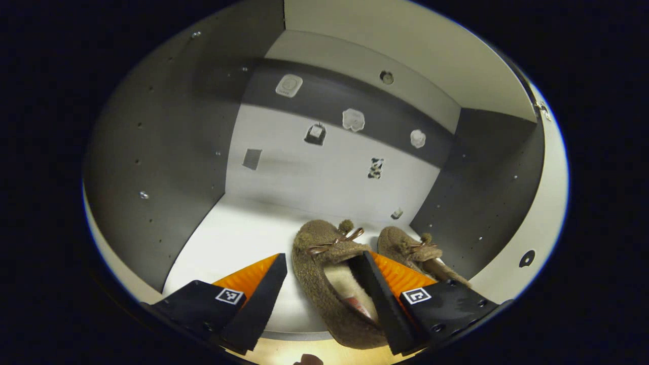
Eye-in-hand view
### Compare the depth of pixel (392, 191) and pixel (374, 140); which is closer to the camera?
pixel (374, 140)

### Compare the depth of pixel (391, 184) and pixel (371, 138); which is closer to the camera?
pixel (371, 138)

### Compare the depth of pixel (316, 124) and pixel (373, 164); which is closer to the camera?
pixel (316, 124)

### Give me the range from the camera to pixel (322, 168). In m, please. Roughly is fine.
0.33

